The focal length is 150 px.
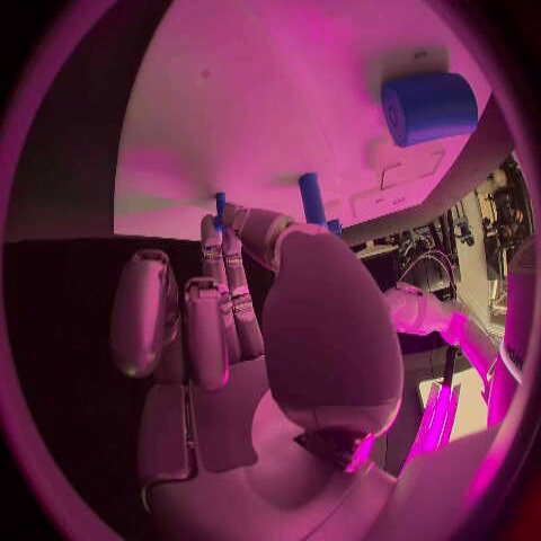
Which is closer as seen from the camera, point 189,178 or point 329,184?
point 189,178

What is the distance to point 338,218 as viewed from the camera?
0.243 metres

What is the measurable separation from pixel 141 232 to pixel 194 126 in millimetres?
140

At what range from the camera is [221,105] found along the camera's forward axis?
0.187ft

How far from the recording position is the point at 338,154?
4.13 inches

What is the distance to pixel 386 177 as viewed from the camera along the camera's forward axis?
0.104m

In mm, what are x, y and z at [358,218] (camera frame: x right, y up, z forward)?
(180, 80, 257)

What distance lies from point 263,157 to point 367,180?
12.9 cm

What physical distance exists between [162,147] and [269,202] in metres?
0.118

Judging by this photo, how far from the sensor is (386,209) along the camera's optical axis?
0.220 m

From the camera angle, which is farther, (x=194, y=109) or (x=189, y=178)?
(x=189, y=178)

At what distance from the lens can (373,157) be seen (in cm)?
10.5

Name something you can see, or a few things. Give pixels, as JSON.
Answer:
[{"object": "cylinder", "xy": [427, 107]}, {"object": "small blue peg", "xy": [220, 204]}]

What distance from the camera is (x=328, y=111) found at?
0.068m

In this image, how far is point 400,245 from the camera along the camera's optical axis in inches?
43.38

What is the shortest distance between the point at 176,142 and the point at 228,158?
3.7 cm

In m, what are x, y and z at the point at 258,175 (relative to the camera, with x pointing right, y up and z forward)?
(-0.007, 0.063, 0.117)

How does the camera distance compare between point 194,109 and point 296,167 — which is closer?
point 194,109
